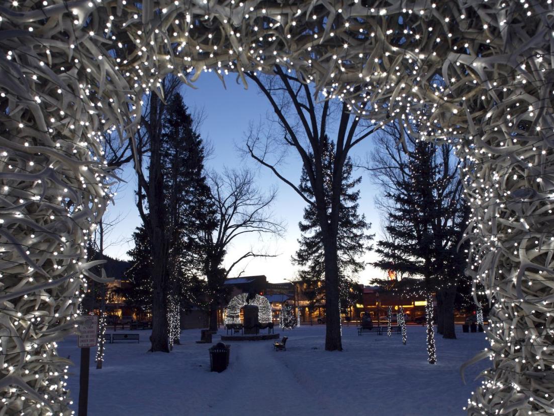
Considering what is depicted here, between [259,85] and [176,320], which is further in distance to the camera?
[176,320]

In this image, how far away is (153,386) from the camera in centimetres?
1004

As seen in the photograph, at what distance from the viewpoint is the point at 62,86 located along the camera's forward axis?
259cm

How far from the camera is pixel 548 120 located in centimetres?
265

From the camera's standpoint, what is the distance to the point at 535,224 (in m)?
2.72

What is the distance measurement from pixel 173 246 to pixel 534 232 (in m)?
19.7

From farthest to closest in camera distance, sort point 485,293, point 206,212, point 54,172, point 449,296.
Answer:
point 206,212, point 449,296, point 485,293, point 54,172

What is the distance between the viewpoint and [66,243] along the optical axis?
266 centimetres

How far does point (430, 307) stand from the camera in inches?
571

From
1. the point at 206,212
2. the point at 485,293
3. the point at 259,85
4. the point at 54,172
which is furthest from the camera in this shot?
the point at 206,212

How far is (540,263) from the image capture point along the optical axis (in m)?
2.71

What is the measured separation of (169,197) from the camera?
20.8 meters

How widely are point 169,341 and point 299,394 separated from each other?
37.2 feet

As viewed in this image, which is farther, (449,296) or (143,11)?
(449,296)

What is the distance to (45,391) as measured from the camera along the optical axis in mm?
2693

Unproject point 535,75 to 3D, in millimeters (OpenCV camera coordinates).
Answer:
(1552, -795, 2752)

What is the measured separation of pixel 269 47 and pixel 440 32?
1.18 meters

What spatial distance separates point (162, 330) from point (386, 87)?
1617cm

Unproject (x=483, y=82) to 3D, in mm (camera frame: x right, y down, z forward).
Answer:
(1351, -820, 2996)

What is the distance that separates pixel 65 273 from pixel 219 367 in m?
10.5

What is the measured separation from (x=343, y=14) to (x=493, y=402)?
8.70 feet

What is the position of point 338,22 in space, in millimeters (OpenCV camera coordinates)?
(421, -1269, 3169)
